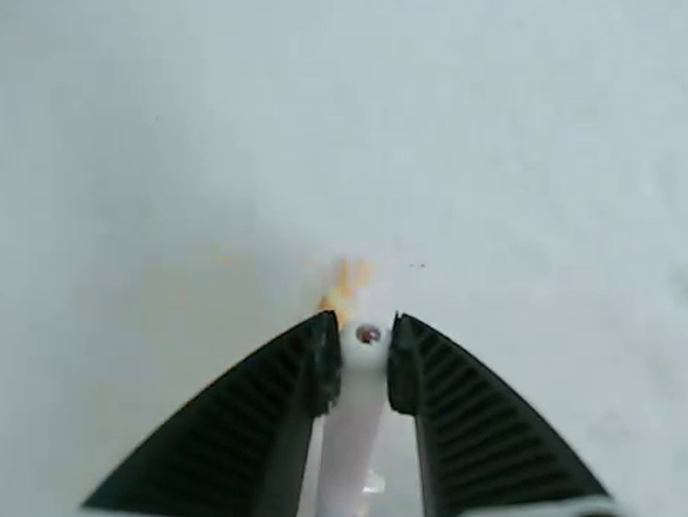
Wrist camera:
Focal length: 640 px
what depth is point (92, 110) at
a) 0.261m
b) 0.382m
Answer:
a
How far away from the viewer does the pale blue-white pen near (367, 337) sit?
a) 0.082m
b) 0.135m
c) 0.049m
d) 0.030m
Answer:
b
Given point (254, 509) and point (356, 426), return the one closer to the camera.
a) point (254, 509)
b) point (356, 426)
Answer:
a
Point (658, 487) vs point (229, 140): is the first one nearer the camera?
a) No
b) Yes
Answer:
b
